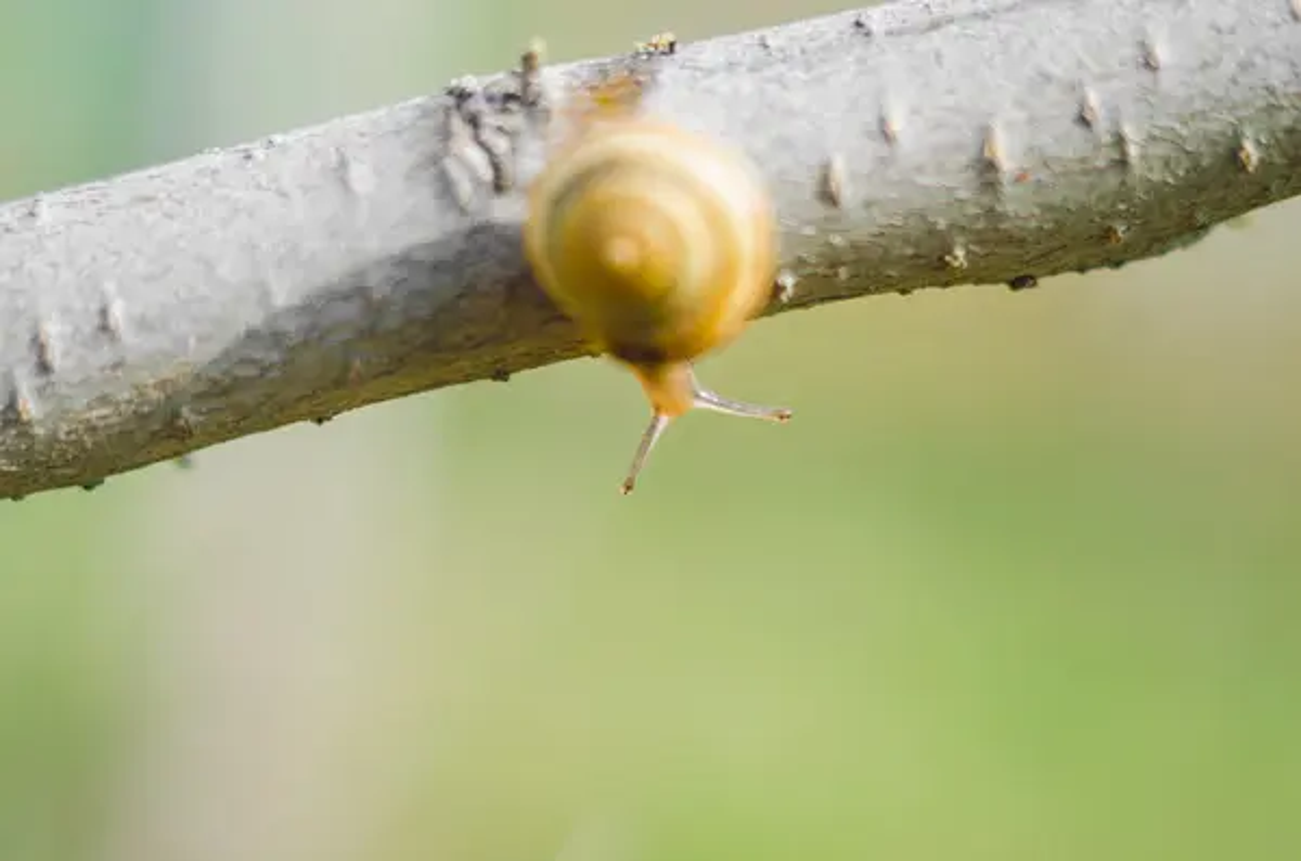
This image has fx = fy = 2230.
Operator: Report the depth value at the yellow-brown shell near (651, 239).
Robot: 6.5 inches
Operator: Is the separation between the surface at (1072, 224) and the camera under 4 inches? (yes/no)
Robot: no
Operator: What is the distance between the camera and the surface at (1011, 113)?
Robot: 6.7 inches
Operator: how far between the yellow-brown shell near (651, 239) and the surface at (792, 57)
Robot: 0.8 inches
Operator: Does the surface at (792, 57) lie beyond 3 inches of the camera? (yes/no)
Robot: yes
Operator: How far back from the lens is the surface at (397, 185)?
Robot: 6.7 inches
